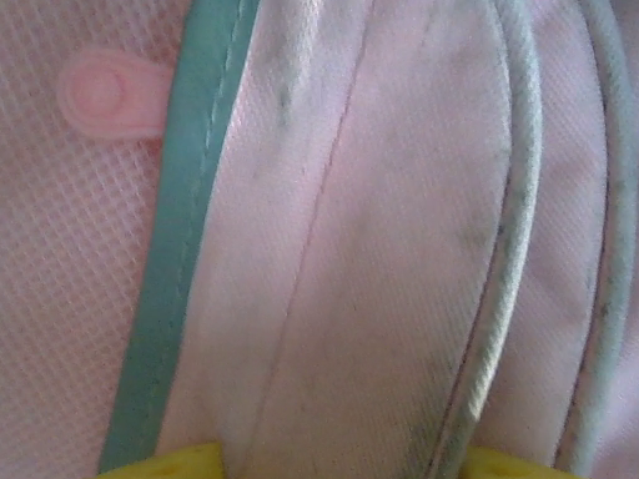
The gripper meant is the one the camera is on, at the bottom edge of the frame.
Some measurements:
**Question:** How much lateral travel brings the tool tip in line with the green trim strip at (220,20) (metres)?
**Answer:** 0.02 m to the left

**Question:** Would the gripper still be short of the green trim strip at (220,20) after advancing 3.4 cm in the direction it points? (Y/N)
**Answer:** N

